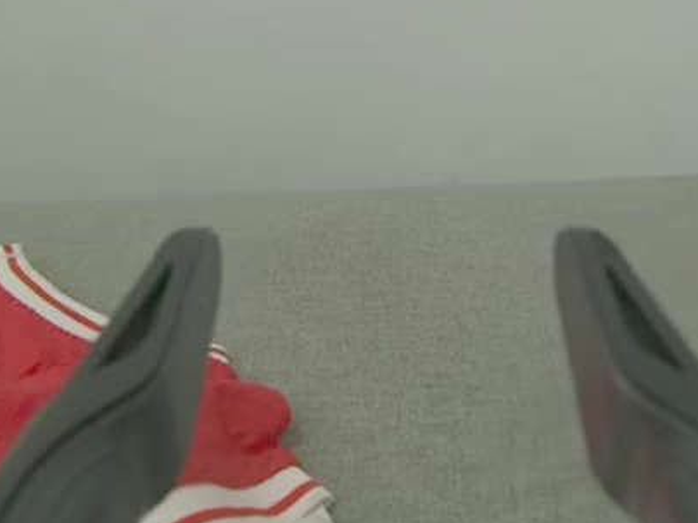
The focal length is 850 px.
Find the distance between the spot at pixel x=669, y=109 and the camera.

62.0 centimeters

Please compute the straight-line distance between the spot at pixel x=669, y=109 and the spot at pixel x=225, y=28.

33.8 centimeters

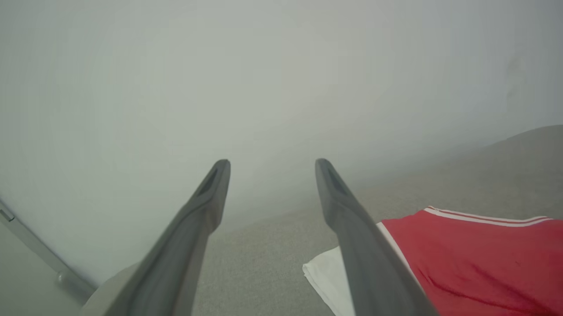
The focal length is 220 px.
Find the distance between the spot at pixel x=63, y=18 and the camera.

37.2 centimeters

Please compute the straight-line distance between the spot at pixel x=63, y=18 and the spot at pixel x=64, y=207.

43.4 centimeters

